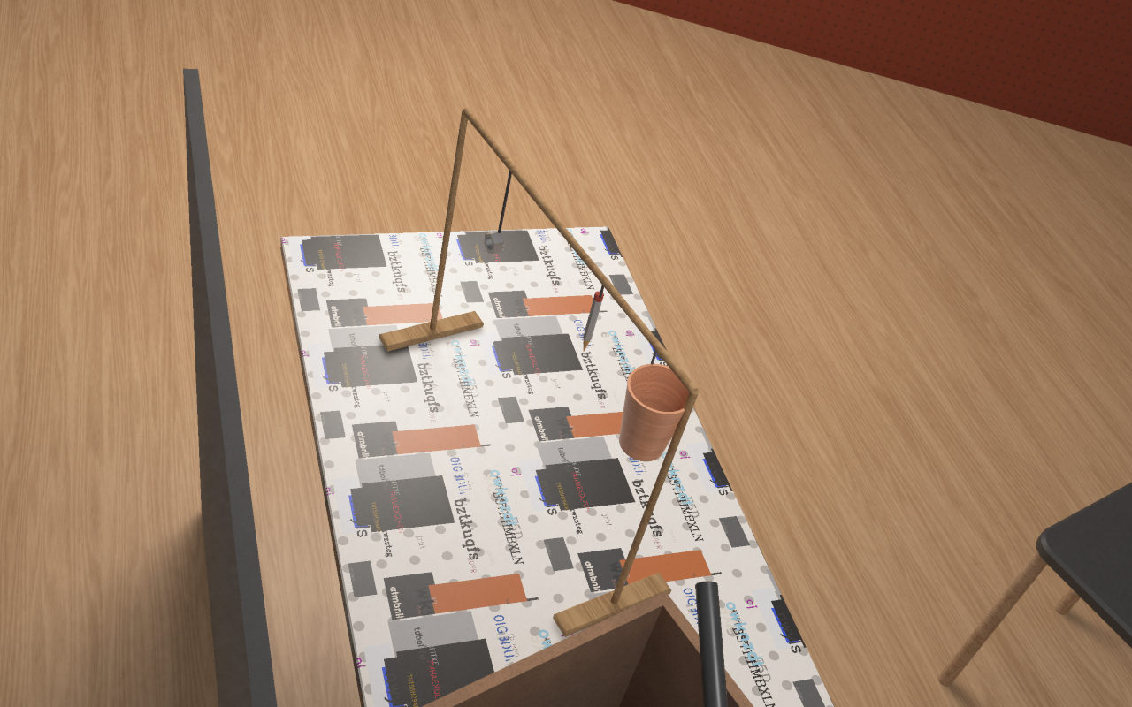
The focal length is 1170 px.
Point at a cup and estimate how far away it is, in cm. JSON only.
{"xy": [646, 422], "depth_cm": 122.9}
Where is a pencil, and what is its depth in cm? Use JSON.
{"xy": [592, 319], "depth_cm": 134.6}
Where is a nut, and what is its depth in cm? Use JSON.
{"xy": [493, 242], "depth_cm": 148.8}
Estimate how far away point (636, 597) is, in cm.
147.8
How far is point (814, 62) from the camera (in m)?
4.125
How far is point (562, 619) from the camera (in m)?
1.434
